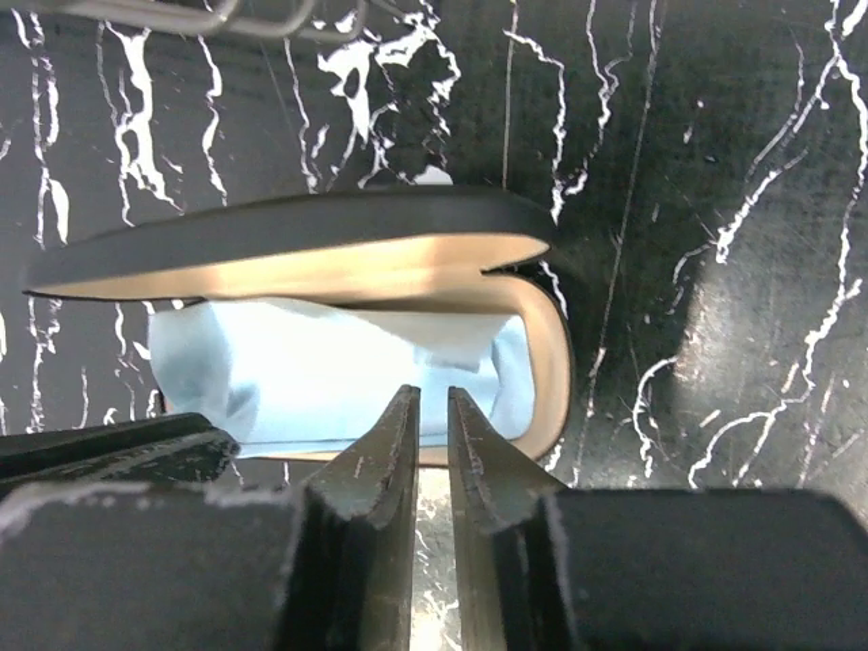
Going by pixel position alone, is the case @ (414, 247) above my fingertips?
Yes.
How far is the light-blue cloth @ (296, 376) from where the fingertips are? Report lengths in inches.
2.4 in.
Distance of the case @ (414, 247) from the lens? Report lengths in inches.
Roughly 5.1 in from the viewpoint.
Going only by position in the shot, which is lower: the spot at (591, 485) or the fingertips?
The spot at (591, 485) is lower in the shot.
